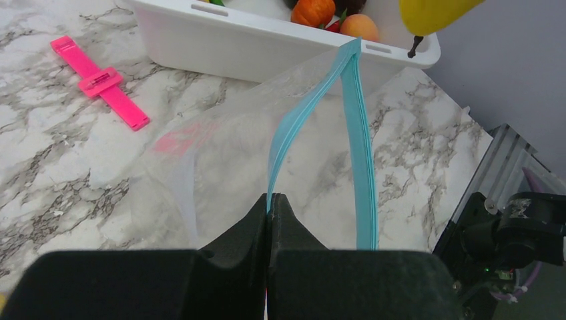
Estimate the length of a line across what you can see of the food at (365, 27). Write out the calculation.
True span ≈ 6.1 cm
Endpoints: (344, 22), (377, 30)
Span in the image = √((377 − 344)² + (30 − 22)²) = 34 px
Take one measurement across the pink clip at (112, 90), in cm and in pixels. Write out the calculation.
True span ≈ 15.2 cm
Endpoints: (51, 46), (148, 117)
Span in the image = √((148 − 51)² + (117 − 46)²) = 120 px
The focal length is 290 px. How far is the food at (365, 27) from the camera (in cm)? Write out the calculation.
Distance from the camera = focal length × true span ÷ span in the image = 290 × 6.1 ÷ 34 = 52.0 cm
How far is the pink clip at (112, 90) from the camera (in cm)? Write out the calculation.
Distance from the camera = focal length × true span ÷ span in the image = 290 × 15.2 ÷ 120 = 36.7 cm
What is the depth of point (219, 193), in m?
0.395
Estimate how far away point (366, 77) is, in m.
0.441
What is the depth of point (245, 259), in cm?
6.7
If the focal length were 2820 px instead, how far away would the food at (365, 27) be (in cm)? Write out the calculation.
Distance from the camera = focal length × true span ÷ span in the image = 2820 × 6.1 ÷ 34 = 505.9 cm
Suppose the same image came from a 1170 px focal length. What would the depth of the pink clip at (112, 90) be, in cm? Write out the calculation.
Distance from the camera = focal length × true span ÷ span in the image = 1170 × 15.2 ÷ 120 = 148.2 cm
